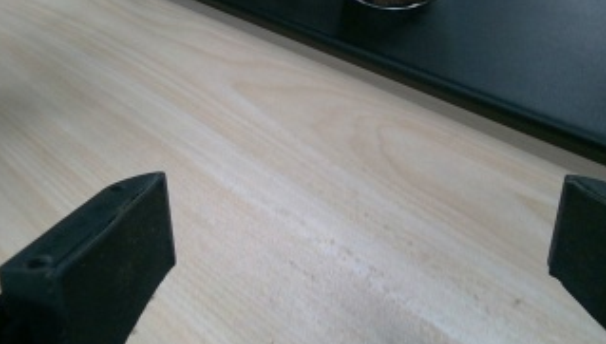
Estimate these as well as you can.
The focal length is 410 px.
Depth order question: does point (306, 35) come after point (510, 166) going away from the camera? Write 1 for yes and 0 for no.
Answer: 1
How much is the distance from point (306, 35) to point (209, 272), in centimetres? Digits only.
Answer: 14.3
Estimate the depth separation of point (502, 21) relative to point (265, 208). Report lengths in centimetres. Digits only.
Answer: 4.7
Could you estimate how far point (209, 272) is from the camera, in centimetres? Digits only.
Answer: 16.7
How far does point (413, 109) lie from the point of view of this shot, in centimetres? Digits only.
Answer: 20.8
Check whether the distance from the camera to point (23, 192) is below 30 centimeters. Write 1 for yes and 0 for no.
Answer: 1
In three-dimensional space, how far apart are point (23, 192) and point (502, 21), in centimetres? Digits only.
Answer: 26.8
